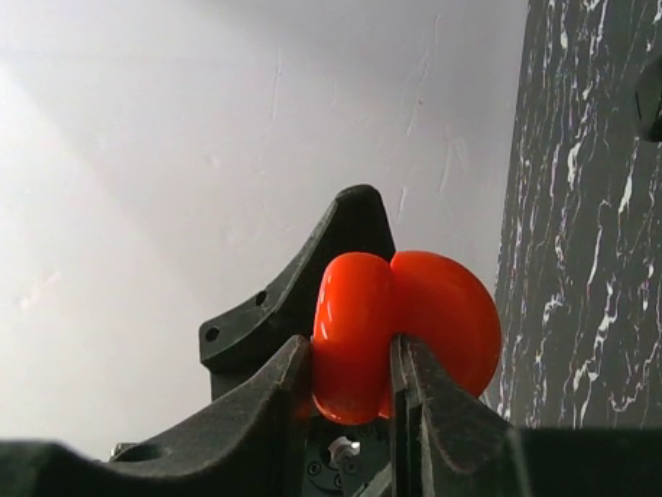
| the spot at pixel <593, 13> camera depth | 47.6 cm |
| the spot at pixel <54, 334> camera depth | 91.0 cm |
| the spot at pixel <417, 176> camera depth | 79.9 cm |
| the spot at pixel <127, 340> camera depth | 90.2 cm |
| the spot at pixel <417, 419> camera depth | 8.8 cm |
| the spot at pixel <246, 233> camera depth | 84.3 cm |
